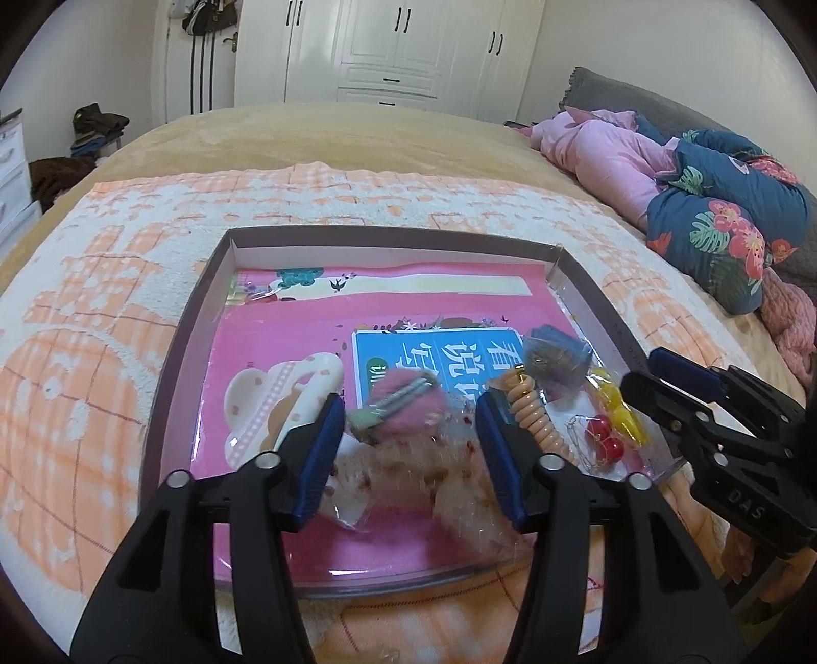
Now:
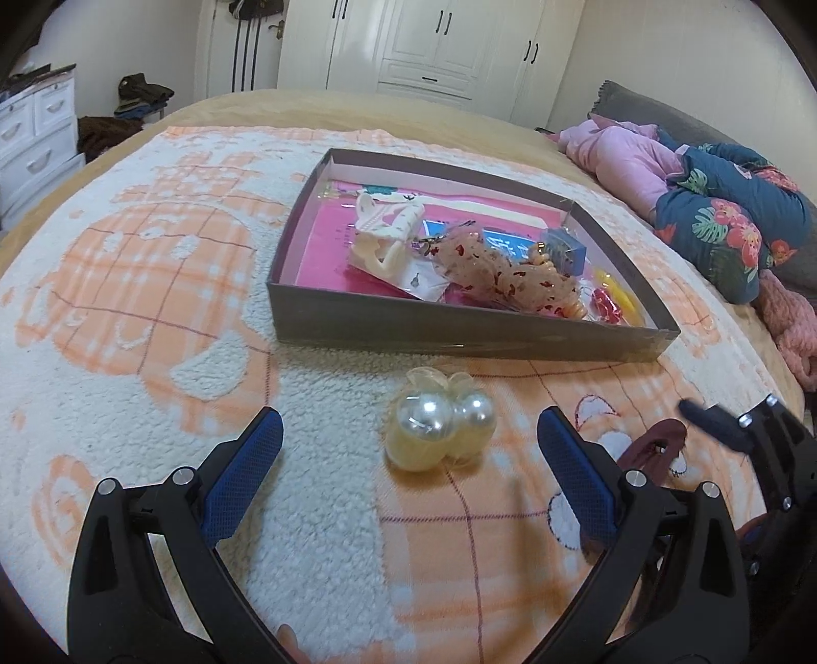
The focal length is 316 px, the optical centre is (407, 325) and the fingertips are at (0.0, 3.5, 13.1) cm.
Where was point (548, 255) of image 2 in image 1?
[530, 376]
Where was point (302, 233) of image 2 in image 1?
[187, 394]
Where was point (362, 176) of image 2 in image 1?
[277, 260]
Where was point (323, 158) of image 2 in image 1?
[221, 242]
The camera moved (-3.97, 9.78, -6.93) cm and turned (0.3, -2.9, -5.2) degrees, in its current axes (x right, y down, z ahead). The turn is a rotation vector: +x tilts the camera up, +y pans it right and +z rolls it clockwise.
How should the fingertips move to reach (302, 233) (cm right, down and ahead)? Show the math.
Same point in image 1: (187, 394)
Lens distortion: too large to triangulate
Depth: about 20.3 cm
Right of the camera: about -7.3 cm
Down from the camera: about -6.4 cm
Offset = (right, down, depth) - fingertips = (-7.3, -6.4, 20.3) - (0.0, 3.5, 13.1) = (-7.3, -9.9, 7.2) cm
Between the fingers? no
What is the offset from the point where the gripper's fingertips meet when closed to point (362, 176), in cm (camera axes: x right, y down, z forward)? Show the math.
Same point in image 1: (277, 260)
Lens distortion: too large to triangulate
Depth: about 30.6 cm
Right of the camera: about -4.8 cm
Down from the camera: about -15.7 cm
Offset = (right, down, depth) - fingertips = (-4.8, -15.7, 30.6) - (0.0, 3.5, 13.1) = (-4.8, -19.2, 17.5) cm
Between the fingers? no
